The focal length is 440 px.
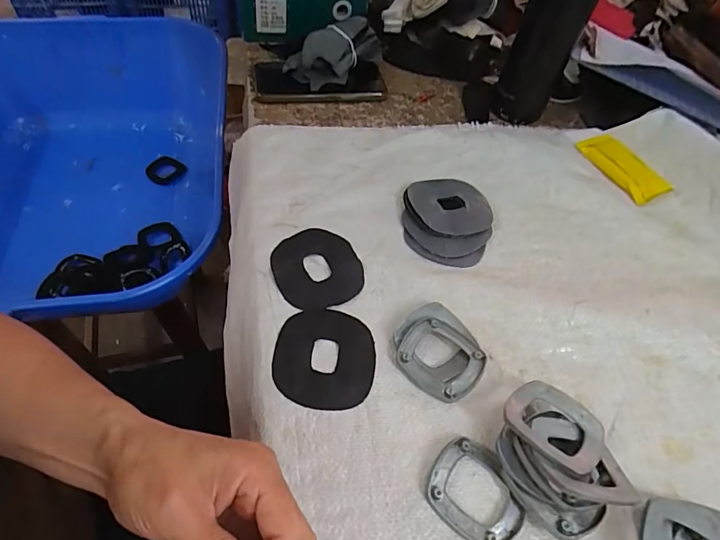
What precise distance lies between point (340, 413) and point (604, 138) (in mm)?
461

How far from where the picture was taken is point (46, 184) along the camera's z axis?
2.404ft

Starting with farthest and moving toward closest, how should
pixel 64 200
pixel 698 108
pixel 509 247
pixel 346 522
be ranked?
1. pixel 64 200
2. pixel 698 108
3. pixel 509 247
4. pixel 346 522

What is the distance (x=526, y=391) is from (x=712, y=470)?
0.459ft

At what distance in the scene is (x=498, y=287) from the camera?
0.408 metres

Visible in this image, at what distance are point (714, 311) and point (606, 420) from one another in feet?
0.508

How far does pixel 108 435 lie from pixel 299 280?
0.195 metres

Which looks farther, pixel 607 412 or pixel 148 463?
pixel 607 412

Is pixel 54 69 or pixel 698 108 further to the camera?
pixel 54 69

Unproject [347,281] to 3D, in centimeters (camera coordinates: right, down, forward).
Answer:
(-1.2, 1.0, 38.7)

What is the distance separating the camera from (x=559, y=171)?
0.516 m

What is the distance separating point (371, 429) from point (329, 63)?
0.428 metres

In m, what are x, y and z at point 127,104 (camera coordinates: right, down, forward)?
(-0.459, -0.327, 0.829)

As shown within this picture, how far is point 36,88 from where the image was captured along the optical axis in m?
0.774

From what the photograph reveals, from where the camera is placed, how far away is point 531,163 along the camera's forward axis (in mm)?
518

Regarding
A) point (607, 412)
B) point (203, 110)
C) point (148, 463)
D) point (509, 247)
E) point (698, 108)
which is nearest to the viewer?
point (148, 463)

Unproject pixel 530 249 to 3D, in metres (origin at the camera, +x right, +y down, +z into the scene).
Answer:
(0.163, -0.020, 0.446)

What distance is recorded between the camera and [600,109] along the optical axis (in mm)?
597

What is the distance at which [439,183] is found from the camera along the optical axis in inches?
18.64

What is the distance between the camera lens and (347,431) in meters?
0.314

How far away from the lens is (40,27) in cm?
72.7

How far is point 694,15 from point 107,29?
92.5cm

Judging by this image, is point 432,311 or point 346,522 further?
point 432,311
